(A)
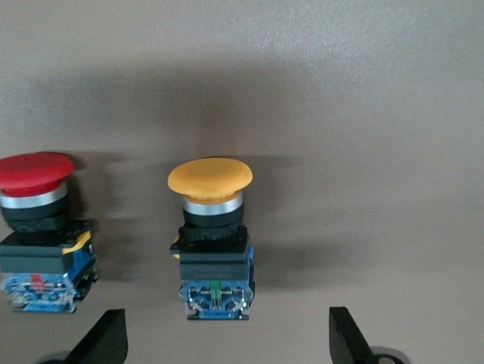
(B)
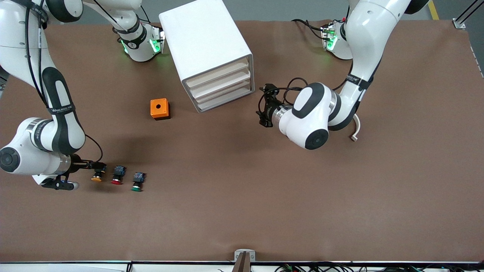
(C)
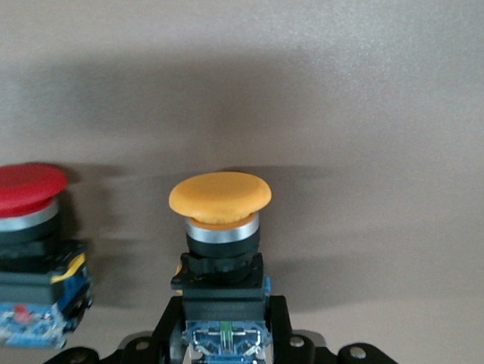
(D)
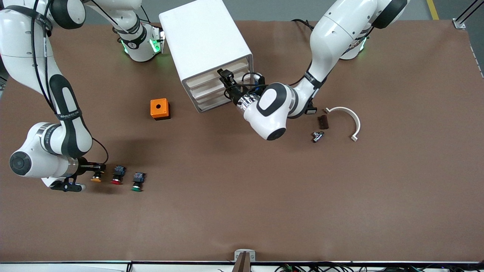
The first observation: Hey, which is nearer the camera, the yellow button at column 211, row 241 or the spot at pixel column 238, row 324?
yellow button at column 211, row 241
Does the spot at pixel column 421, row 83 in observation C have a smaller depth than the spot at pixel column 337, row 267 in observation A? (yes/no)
Yes
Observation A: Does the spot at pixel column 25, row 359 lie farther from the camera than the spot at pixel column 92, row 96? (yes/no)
Yes
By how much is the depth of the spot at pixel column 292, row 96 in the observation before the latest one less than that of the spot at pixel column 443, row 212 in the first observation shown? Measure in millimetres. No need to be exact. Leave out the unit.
40
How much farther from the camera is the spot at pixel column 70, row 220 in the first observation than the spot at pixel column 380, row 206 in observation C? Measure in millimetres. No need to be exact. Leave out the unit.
33
